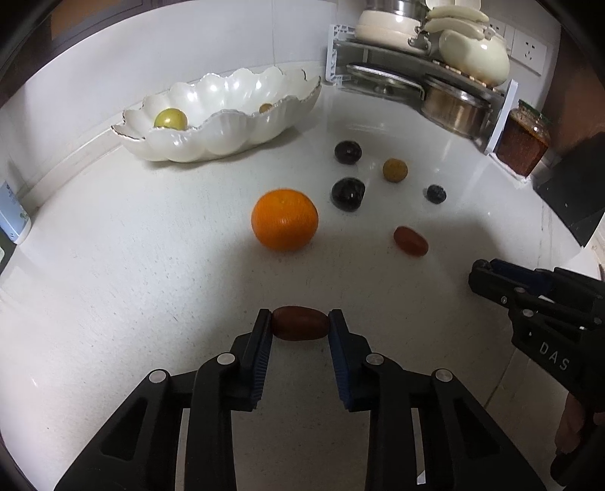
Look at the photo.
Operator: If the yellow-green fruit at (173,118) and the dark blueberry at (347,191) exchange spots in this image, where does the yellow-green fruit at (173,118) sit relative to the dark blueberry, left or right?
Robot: right
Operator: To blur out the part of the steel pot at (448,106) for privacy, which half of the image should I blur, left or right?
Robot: right
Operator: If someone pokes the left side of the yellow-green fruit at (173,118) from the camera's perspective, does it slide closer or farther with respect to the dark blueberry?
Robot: closer
